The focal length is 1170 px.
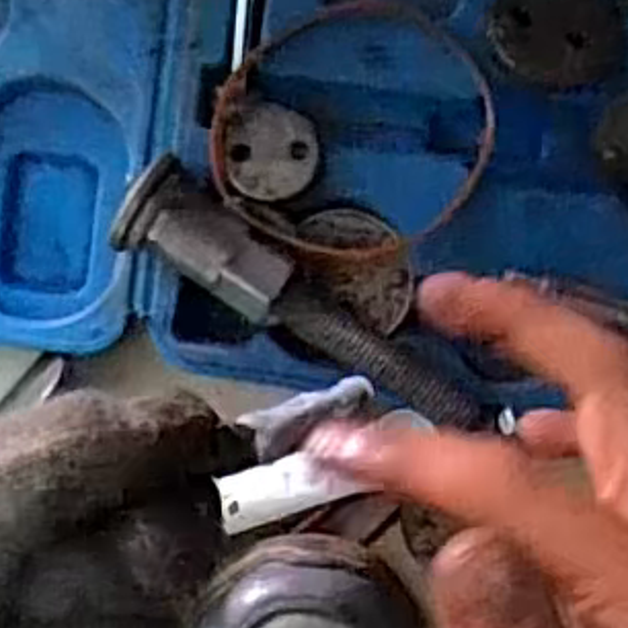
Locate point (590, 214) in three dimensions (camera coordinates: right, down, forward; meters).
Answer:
(0.088, -0.032, 0.375)

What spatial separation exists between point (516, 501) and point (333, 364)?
15.4 cm

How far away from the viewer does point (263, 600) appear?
14.77 inches

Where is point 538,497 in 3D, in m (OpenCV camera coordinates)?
(0.045, 0.037, 0.232)

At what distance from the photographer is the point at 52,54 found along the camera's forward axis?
0.393m

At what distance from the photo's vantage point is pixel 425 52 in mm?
377

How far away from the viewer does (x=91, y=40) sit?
1.283ft

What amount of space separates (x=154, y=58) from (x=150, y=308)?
0.267 feet

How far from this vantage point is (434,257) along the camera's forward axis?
381mm

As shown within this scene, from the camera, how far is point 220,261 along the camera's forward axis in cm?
36.1

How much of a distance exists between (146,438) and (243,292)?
122 mm

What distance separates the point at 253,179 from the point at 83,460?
15.7cm

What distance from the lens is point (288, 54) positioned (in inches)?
14.89

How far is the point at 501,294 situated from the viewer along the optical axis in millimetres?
269

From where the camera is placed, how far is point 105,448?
0.791 ft

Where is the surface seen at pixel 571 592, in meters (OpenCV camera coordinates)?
(0.051, 0.055, 0.229)

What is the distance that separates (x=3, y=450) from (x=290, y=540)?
0.167 m
